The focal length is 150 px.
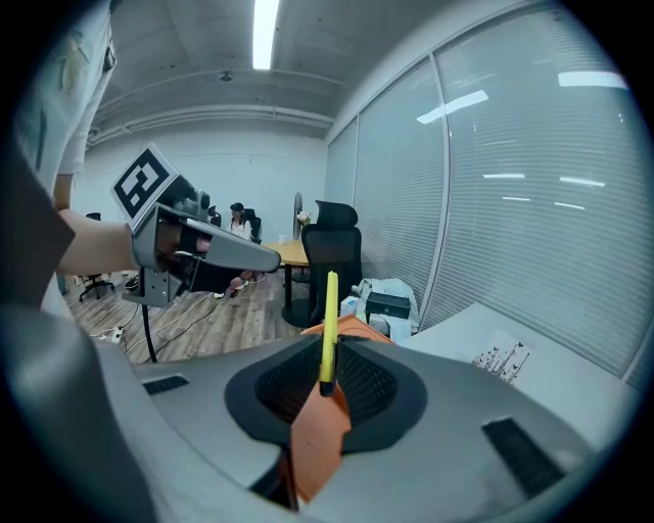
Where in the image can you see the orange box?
(320, 434)

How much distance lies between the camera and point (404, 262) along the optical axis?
1.030 m

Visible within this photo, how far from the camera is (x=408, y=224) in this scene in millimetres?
981

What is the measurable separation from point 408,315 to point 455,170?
83.3 cm

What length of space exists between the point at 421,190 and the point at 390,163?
0.408 meters

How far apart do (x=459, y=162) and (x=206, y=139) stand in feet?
11.633

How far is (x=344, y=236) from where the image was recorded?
100.2 cm

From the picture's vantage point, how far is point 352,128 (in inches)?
62.34

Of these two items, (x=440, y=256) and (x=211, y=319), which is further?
(x=211, y=319)

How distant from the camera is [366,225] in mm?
1471

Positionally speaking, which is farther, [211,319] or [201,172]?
[201,172]

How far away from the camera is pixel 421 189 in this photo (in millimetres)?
849

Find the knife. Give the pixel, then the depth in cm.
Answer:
(329, 322), 11.9 cm

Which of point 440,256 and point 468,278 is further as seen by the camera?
point 440,256

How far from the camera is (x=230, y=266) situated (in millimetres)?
128

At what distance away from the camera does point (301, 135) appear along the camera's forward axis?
7.794ft

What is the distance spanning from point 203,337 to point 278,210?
2.180 meters

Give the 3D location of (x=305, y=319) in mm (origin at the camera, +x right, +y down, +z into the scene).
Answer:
(-236, 632, 1530)

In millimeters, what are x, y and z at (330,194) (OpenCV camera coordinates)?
(46, -1024, 2353)
